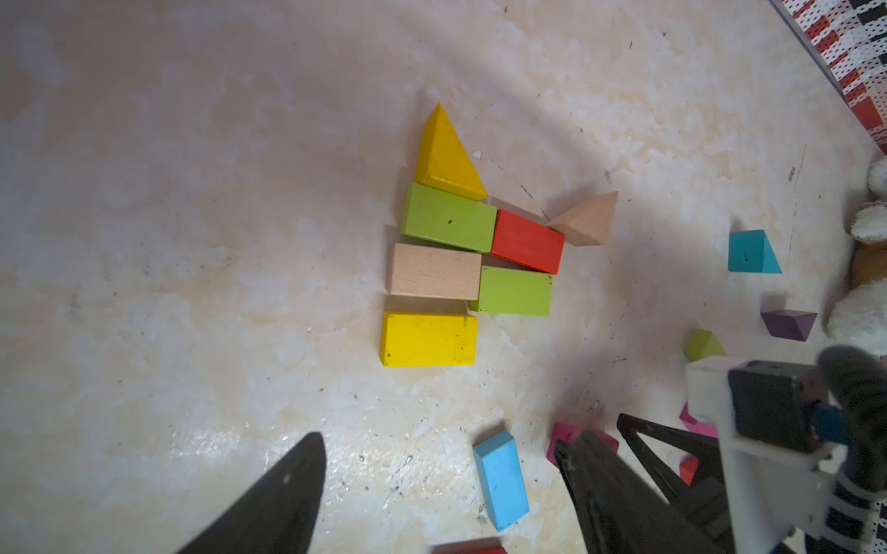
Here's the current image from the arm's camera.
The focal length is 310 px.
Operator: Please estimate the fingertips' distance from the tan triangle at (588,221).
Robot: 18.4 cm
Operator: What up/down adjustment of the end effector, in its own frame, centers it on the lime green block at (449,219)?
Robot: up: 2.8 cm
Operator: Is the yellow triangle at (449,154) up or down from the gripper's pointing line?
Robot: up
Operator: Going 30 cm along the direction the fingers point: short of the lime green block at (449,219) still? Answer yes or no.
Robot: no
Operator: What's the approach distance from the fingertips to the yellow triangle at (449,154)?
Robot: 12.8 cm
